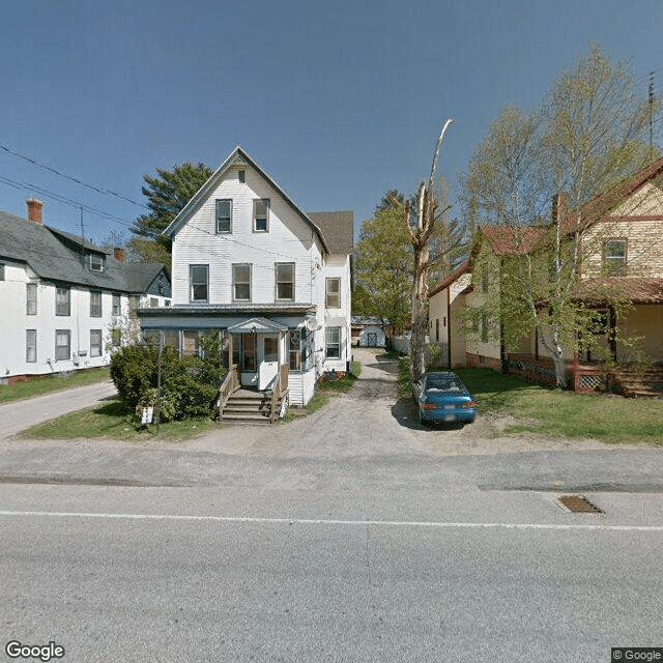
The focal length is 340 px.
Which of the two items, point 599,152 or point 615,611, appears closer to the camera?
point 615,611

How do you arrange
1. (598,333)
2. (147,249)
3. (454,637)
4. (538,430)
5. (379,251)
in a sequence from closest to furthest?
(454,637) < (538,430) < (598,333) < (379,251) < (147,249)

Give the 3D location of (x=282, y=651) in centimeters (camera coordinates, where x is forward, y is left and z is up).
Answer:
(301, 43, -281)

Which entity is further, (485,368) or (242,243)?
(485,368)

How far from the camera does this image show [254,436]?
1020 cm

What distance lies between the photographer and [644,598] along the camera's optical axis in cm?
358

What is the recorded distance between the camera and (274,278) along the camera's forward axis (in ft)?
52.9

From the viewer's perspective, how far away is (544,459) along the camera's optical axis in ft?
25.4

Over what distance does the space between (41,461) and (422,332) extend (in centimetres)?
1427

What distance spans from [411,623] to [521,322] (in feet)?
41.7

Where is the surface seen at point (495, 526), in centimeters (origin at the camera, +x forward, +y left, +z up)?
(516, -248, -295)

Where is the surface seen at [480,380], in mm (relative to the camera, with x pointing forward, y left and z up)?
(17672, -7692, -2546)

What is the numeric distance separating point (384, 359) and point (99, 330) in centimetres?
2449

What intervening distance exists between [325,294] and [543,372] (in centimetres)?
1203

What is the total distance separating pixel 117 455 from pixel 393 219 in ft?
103

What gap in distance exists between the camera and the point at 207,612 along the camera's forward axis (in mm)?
3486

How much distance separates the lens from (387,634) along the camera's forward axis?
3178 millimetres

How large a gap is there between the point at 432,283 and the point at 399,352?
8196mm

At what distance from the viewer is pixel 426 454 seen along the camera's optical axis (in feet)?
28.0

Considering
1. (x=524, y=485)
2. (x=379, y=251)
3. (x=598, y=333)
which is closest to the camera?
(x=524, y=485)

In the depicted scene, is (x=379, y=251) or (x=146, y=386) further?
(x=379, y=251)

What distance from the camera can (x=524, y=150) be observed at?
44.5ft

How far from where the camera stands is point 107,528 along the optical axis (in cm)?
523
